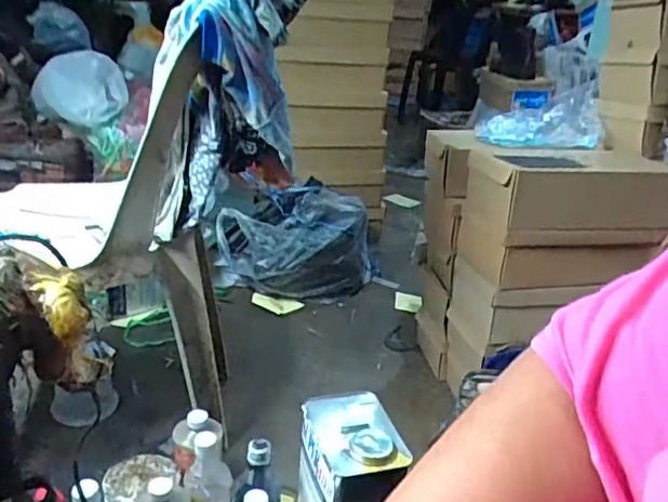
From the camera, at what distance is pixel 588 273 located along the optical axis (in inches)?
42.79

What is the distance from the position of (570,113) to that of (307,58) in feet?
2.26

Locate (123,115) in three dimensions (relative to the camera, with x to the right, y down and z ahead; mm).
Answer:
(-553, -357, 1641)

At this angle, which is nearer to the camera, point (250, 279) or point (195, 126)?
point (195, 126)

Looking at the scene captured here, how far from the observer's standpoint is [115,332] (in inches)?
55.83

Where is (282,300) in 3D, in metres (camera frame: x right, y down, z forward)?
(-0.130, 0.125, 1.582)

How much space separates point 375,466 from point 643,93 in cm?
89.0

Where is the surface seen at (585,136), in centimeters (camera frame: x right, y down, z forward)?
(50.4, -22.9, 125.1)

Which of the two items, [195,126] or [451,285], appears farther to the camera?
[451,285]

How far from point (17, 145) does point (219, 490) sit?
3.860 ft

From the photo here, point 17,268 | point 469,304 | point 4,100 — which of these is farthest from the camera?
point 4,100

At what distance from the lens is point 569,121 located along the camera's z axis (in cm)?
133.9

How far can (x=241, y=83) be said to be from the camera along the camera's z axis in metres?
0.81

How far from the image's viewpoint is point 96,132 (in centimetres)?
161.8

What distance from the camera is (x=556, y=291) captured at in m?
1.08

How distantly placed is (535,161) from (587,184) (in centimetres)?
9.0

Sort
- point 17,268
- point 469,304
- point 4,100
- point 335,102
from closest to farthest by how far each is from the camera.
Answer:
point 17,268, point 469,304, point 4,100, point 335,102

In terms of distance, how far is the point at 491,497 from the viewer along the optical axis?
26.8cm

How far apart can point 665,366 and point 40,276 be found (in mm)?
406

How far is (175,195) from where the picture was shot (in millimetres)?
923

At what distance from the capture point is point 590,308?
30.3 centimetres

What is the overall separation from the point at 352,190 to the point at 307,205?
10.10 inches

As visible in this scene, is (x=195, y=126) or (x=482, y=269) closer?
(x=195, y=126)
